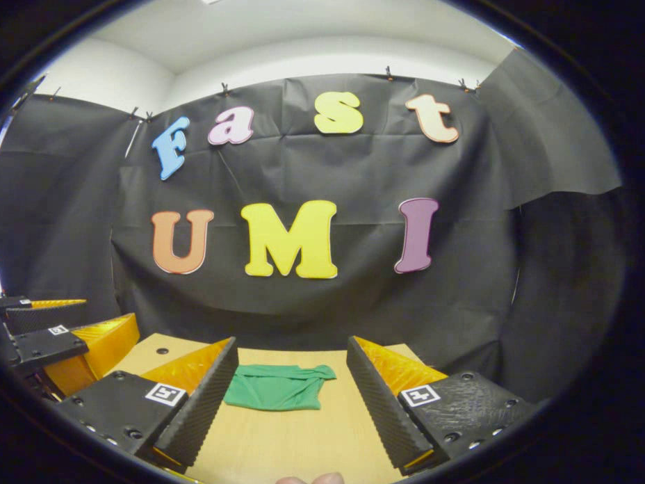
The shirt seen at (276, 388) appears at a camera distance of 51.4 centimetres.
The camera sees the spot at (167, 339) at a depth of 68.9 centimetres.
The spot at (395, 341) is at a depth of 82.1 centimetres.
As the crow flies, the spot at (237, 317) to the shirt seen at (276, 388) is 38.6 centimetres.
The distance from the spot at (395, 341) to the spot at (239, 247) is 77.8 centimetres.
